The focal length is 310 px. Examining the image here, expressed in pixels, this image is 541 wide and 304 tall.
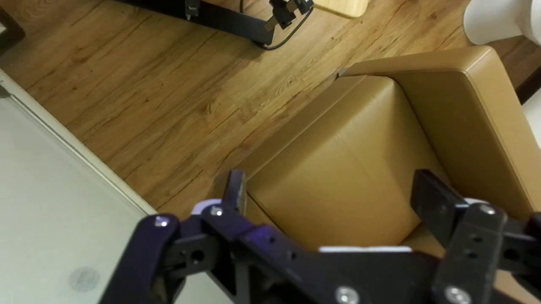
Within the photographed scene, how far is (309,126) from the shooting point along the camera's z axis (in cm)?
107.8

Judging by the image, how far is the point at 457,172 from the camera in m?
0.977

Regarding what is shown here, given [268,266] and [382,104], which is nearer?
[268,266]

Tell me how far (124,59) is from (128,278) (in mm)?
1270

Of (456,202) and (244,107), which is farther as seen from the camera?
(244,107)

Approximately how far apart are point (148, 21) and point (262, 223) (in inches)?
34.91

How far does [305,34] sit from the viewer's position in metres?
1.361

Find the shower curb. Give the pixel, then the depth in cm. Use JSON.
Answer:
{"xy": [75, 139], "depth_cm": 115.7}

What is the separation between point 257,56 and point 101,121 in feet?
2.205

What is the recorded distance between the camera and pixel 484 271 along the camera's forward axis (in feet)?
0.261

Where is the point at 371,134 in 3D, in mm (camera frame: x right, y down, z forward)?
(297, -56, 929)

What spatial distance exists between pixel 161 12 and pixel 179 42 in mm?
134

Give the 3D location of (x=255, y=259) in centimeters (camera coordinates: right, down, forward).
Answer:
(-0.5, 3.0, 8.8)

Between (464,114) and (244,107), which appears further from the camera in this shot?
(244,107)

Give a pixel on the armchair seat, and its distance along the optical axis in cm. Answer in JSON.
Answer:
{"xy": [338, 169], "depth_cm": 92.6}

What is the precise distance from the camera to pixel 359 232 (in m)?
0.988

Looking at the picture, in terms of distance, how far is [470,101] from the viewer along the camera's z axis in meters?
0.734

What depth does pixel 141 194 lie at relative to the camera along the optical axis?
1.282 m

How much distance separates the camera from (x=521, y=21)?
1.188 m
